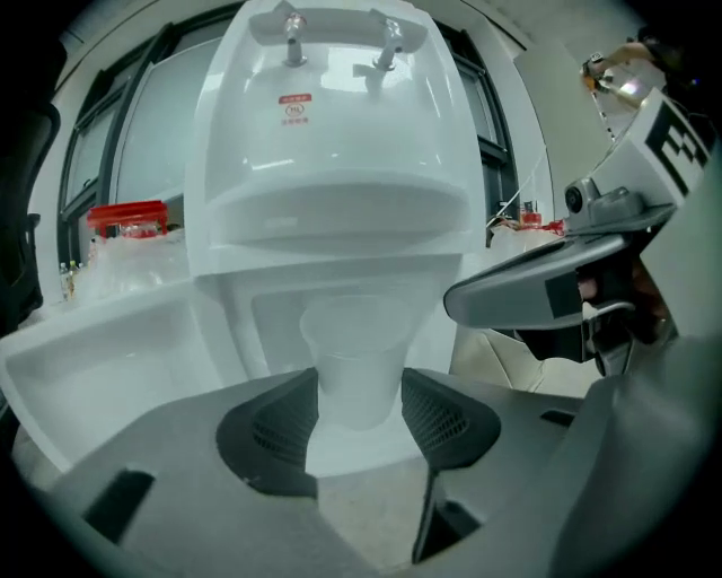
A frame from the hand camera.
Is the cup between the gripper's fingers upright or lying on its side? The cup is upright.
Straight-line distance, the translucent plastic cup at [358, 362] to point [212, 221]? 14.7 cm
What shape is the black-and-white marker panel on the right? Roughly square
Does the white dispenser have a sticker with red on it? Yes, below the taps.
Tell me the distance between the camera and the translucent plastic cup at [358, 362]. 7.2 cm
